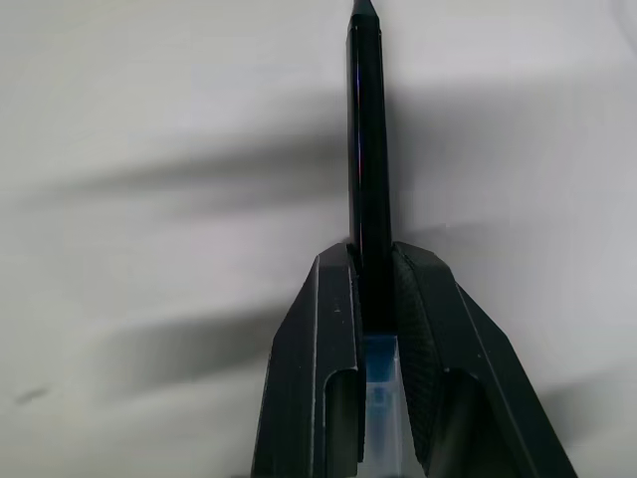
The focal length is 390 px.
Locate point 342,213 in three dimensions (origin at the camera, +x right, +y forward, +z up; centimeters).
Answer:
(0.8, 11.1, 0.7)

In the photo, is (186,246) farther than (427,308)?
Yes

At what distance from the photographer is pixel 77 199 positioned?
0.100 meters

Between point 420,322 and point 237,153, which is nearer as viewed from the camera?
point 420,322

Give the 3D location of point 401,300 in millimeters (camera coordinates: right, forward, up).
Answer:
(18, 82, -13)

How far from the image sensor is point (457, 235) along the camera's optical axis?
0.115 m

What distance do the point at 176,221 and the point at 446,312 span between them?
0.071m

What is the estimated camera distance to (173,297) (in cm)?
10.1

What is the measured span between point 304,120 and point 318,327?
0.220ft

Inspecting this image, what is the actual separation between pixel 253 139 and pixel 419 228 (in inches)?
2.10

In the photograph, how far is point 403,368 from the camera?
78 millimetres

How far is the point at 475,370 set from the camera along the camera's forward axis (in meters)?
0.060

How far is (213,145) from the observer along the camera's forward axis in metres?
0.108

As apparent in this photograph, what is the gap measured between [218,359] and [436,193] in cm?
7.6

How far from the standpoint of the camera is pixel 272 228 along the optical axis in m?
0.107

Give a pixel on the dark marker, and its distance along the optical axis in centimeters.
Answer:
[367,138], 9.6 centimeters

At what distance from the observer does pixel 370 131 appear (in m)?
0.096
